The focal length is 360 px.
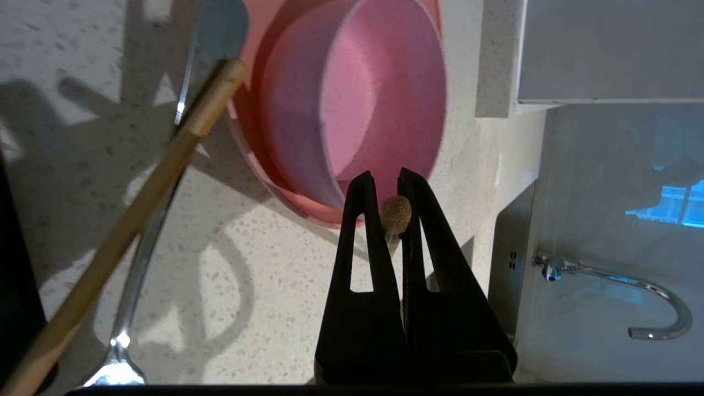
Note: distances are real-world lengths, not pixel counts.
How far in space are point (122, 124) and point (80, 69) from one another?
0.069 ft

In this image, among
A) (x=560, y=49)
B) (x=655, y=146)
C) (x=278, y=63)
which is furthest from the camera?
(x=655, y=146)

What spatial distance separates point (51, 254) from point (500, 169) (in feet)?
1.833

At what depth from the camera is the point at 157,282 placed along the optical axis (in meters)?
0.152

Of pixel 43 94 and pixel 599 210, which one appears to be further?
pixel 599 210

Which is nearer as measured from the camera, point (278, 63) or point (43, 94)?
point (43, 94)

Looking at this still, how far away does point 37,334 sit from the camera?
4.58 inches

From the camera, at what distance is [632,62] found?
334mm

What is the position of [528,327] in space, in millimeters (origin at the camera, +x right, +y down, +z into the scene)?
(552, 384, 1118)

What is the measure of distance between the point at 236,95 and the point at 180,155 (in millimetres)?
51

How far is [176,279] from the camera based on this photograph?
6.28 inches

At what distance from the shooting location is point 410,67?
214 millimetres

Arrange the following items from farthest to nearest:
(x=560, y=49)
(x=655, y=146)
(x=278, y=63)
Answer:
(x=655, y=146) > (x=560, y=49) > (x=278, y=63)

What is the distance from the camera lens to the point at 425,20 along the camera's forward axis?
0.603ft

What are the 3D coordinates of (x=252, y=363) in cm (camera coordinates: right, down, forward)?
(-5.6, 9.1, 20.4)

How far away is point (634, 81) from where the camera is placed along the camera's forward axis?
1.105ft

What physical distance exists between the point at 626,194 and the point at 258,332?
0.989 metres

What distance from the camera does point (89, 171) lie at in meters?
0.127

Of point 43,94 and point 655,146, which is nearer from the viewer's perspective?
point 43,94

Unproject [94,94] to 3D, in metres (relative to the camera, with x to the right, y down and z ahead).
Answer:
(-0.090, -0.039, 0.125)

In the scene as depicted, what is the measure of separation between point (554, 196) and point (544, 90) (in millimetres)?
692

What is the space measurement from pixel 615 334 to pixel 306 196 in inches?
44.88

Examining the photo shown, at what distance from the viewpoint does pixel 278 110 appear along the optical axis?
0.497ft
